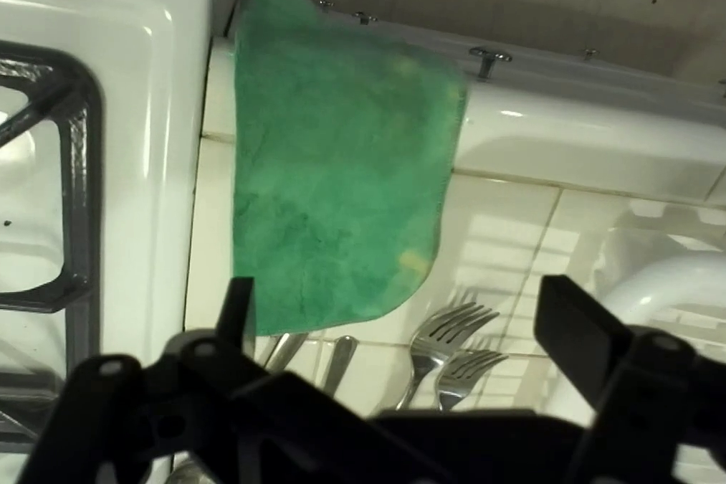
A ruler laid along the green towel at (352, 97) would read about 15.4 centimetres.
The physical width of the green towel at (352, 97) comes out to 10.7 centimetres.
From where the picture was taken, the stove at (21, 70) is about 22.6 centimetres away.
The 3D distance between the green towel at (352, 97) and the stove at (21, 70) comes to 14.5 centimetres.
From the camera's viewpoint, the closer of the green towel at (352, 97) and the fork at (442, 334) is the green towel.
